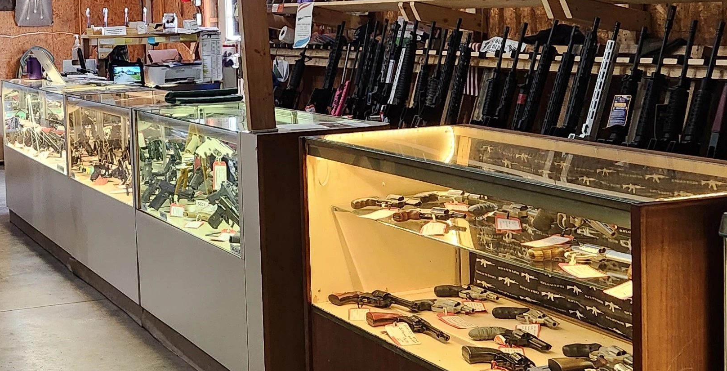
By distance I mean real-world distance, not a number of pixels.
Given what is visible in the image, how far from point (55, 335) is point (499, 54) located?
7.72 feet

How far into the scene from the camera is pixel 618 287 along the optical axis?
2372mm

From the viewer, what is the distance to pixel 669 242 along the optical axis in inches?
85.1

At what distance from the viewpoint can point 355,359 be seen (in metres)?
3.23

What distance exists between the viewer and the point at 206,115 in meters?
4.34

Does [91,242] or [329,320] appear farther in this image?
[91,242]

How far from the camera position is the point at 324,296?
3462mm

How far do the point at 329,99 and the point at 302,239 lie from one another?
7.46ft

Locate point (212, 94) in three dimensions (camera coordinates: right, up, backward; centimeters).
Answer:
(-70, 42, -492)

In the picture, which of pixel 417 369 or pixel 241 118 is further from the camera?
pixel 241 118

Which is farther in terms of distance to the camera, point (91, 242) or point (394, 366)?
point (91, 242)

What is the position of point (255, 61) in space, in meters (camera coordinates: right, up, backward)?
(-0.37, 0.42, -3.63)

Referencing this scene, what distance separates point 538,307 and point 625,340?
36 cm

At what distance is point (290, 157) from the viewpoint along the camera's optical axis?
3.65 meters

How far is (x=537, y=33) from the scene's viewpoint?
15.4 ft

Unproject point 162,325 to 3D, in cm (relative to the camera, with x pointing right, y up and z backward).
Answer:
(-88, -61, -469)

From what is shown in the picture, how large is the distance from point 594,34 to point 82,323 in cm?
270

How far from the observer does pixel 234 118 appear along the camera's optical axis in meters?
4.11

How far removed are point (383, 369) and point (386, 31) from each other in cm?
267

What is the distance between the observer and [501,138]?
3430 mm

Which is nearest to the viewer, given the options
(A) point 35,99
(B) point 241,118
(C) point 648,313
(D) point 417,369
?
(C) point 648,313

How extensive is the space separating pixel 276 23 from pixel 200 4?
126 inches

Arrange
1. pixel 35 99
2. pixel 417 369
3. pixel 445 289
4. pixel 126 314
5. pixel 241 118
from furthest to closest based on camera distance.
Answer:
pixel 35 99, pixel 126 314, pixel 241 118, pixel 445 289, pixel 417 369
